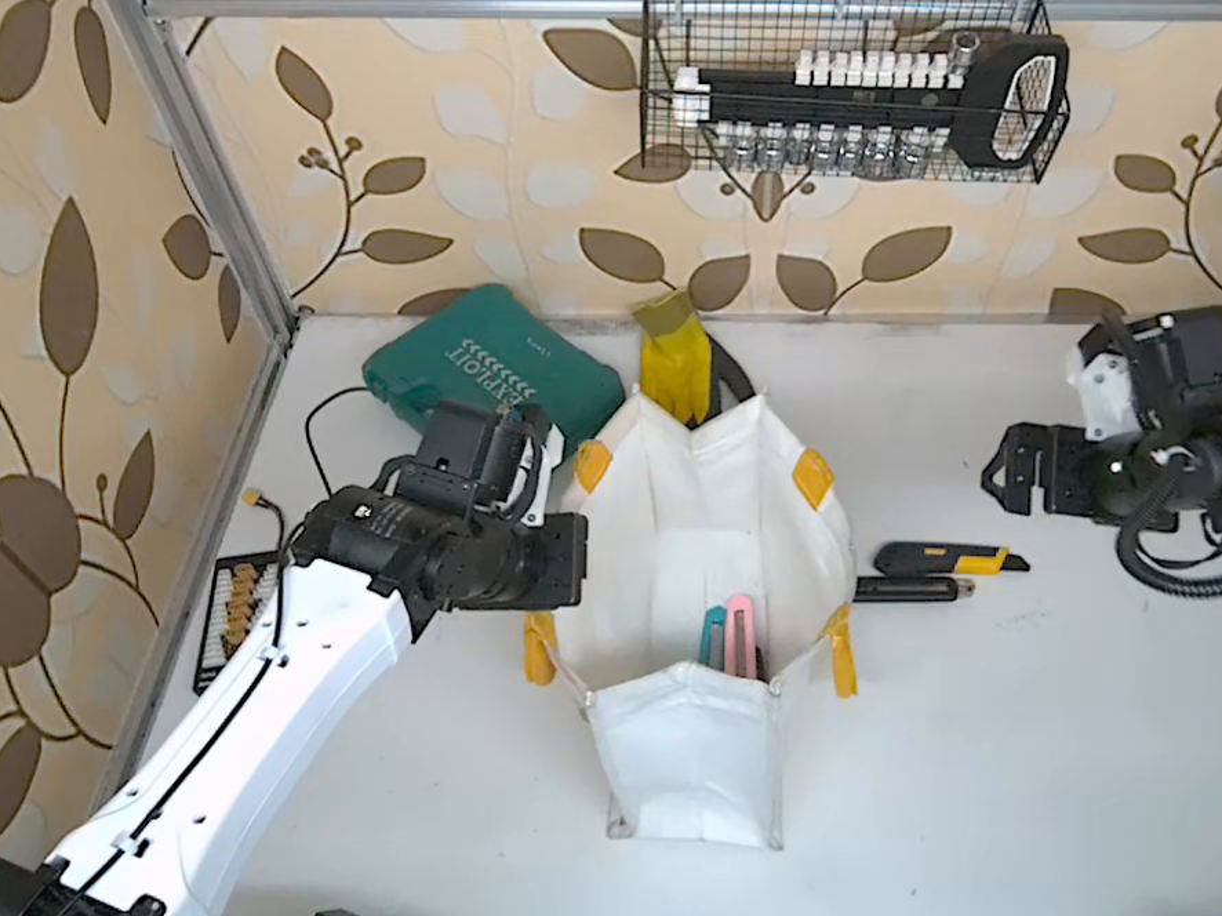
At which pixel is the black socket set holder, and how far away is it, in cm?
(887, 109), 86.0 cm
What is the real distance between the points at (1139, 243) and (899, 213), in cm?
28.7
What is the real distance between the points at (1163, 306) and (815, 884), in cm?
82.0
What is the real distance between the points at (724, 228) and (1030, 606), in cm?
52.5
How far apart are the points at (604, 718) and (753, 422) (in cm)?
27.6
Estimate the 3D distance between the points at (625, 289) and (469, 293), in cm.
18.4
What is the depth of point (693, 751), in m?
0.74
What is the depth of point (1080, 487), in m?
0.73
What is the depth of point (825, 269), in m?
1.21
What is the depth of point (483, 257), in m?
1.19
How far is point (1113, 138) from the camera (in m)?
1.06
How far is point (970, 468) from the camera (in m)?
1.09
